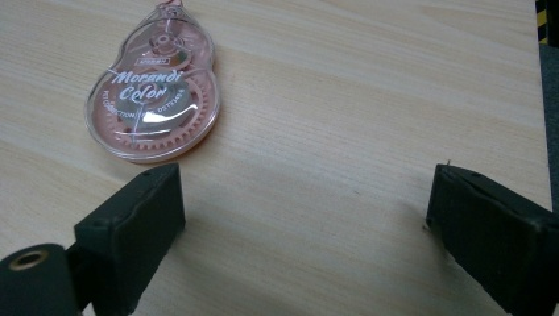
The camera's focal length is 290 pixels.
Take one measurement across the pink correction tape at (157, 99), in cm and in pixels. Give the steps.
Real size ≈ 6.7 cm
Edges: (105, 146), (211, 40)
Size in pixels = √((211 − 105)² + (146 − 40)²) = 150 px
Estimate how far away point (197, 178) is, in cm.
11.2
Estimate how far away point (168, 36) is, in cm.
12.6
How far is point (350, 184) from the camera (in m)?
0.110
